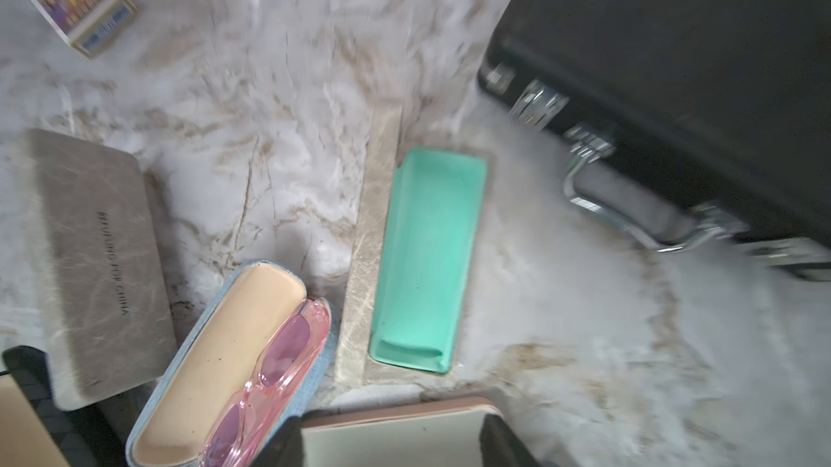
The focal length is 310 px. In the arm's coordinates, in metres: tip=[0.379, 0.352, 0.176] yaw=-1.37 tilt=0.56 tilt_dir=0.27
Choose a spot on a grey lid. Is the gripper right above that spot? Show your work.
Grey lid: pixel (370, 248)
Going straight down, the gripper lands at: (405, 343)
Offset right in the picture ≈ -0.019 m
Offset up in the picture ≈ 0.062 m
Picture right, in the arm's axes = (cos(yaw), sin(yaw)) = (cos(-1.37), sin(-1.37)) = (0.199, -0.980)
Picture up, in the arm's axes = (-sin(yaw), cos(yaw)) = (0.980, 0.199)
Move = offset right * picture right + offset up * picture up = -0.019 * (0.199, -0.980) + 0.062 * (0.980, 0.199) = (0.057, 0.031) m
Target = tip + move = (0.379, 0.352) + (0.057, 0.031) = (0.436, 0.383) m
Distance to move = sqrt(0.057^2 + 0.031^2) = 0.065 m
Lined up (within 0.02 m)? 0.065 >= 0.02, so no
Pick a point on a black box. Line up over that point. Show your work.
Black box: pixel (679, 74)
Going straight down, the gripper lands at: (405, 343)
Offset right in the picture ≈ 0.179 m
Offset up in the picture ≈ 0.171 m
Picture right, in the arm's axes = (cos(yaw), sin(yaw)) = (cos(-1.37), sin(-1.37)) = (0.199, -0.980)
Picture up, in the arm's axes = (-sin(yaw), cos(yaw)) = (0.980, 0.199)
Move = offset right * picture right + offset up * picture up = 0.179 * (0.199, -0.980) + 0.171 * (0.980, 0.199) = (0.203, -0.141) m
Target = tip + move = (0.379, 0.352) + (0.203, -0.141) = (0.582, 0.211) m
Distance to move = sqrt(0.203^2 + (-0.141)^2) = 0.247 m
Lined up to begin with (within 0.02 m)? 0.247 >= 0.02, so no
